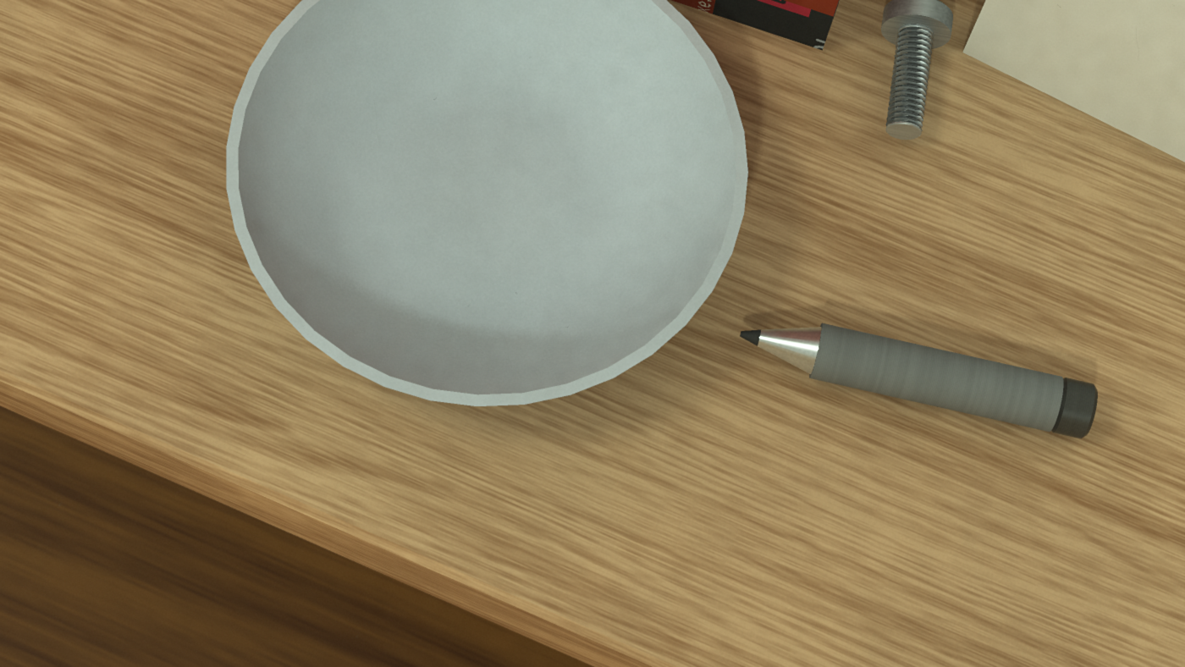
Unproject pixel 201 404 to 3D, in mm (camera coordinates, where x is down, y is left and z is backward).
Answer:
(18, 99, -572)

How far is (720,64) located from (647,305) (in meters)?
0.082

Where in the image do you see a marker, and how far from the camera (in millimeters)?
(935,377), 570 millimeters

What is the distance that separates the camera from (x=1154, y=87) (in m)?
0.588

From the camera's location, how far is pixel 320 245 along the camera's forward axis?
1.897 feet

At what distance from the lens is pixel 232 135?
0.563 meters

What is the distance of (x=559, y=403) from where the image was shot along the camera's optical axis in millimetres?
577

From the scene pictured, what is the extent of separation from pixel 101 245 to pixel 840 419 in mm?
197

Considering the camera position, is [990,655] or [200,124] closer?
[990,655]

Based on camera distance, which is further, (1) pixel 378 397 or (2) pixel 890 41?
(2) pixel 890 41

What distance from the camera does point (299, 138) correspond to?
583mm

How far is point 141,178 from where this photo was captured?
0.593 metres

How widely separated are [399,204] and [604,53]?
6.8cm

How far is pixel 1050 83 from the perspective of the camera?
61.1cm

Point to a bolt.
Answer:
[912, 59]

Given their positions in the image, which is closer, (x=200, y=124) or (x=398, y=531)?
(x=398, y=531)

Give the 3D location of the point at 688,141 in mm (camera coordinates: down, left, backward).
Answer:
(-50, -25, -586)

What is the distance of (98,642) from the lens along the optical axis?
121.5 cm

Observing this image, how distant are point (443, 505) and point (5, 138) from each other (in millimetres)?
154
